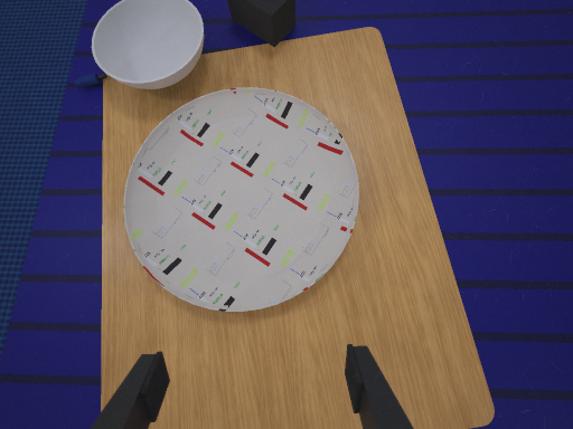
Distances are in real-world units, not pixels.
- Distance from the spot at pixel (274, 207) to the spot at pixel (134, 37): 0.29 meters
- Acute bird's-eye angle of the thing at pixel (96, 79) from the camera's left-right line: 16 degrees
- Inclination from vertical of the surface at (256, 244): 90 degrees
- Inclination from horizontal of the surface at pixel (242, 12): 90 degrees
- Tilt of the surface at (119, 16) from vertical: 19 degrees
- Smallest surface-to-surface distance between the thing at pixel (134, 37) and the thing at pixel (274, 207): 0.03 meters
